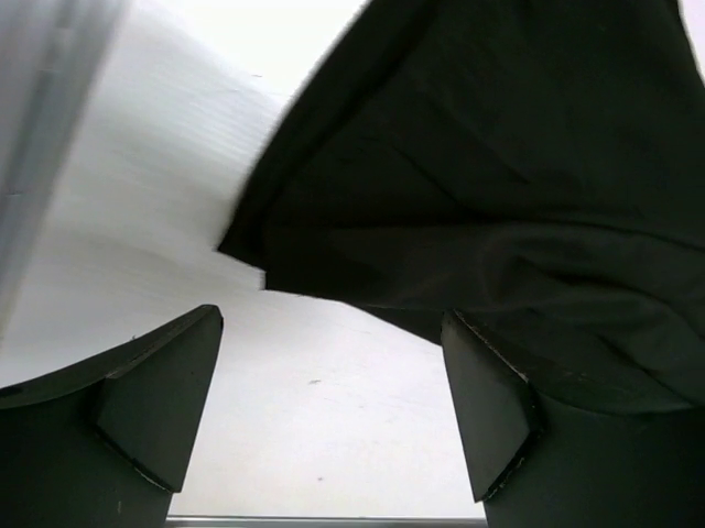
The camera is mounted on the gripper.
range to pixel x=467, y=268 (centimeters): 22.5
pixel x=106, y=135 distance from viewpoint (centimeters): 15.5
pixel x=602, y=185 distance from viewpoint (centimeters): 23.8
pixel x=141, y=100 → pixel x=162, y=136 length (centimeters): 1.4
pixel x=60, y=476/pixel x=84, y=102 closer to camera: pixel x=60, y=476
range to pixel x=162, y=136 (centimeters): 16.1
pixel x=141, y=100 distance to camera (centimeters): 15.2
